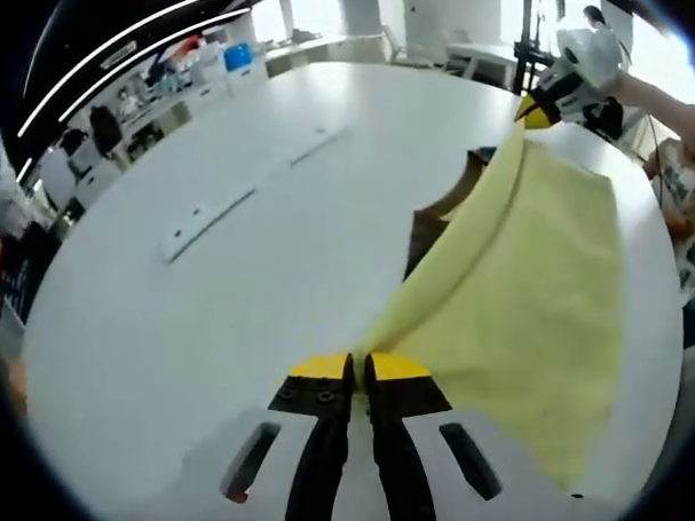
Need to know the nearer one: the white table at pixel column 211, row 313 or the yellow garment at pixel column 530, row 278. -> The yellow garment.
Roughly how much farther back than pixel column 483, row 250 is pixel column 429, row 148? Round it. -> 0.10 metres.
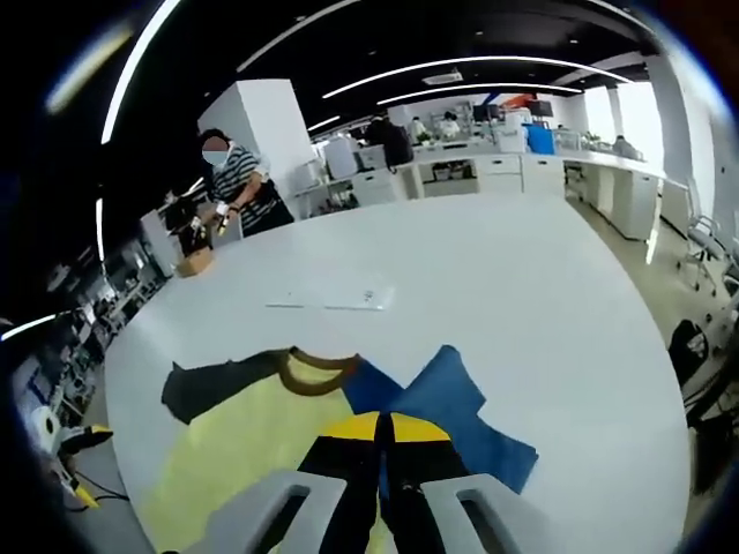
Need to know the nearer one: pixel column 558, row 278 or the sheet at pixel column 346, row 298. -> Pixel column 558, row 278.
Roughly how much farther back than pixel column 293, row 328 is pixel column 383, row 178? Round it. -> 1.59 metres.
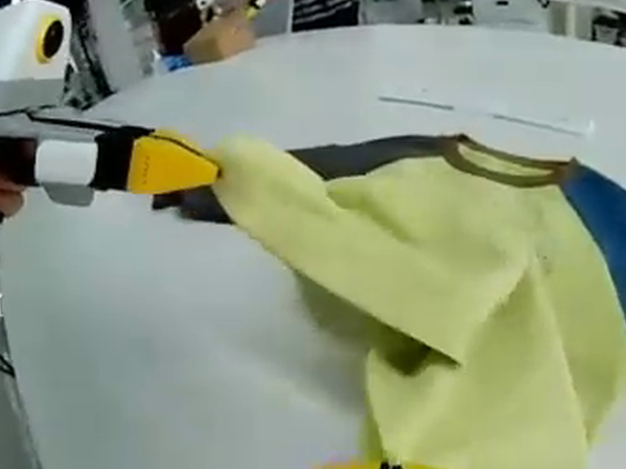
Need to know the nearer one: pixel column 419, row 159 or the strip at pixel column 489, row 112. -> Pixel column 419, row 159.
